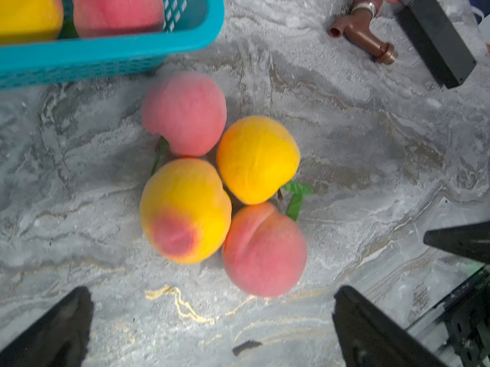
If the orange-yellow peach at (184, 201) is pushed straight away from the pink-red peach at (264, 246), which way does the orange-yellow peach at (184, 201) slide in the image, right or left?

left

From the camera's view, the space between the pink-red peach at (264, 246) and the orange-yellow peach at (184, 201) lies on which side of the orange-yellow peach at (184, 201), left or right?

right

